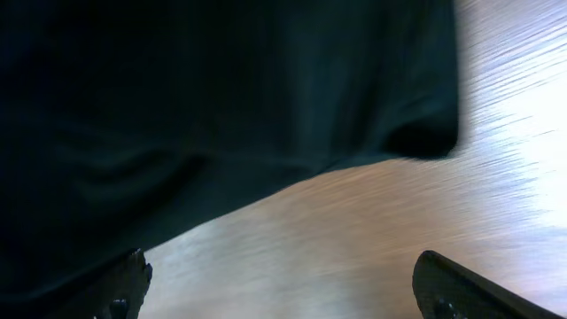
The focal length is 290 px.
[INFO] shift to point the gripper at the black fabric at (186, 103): 5.6 centimeters left, 3.1 centimeters up
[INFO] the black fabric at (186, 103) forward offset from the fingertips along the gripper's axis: 9.4 centimeters
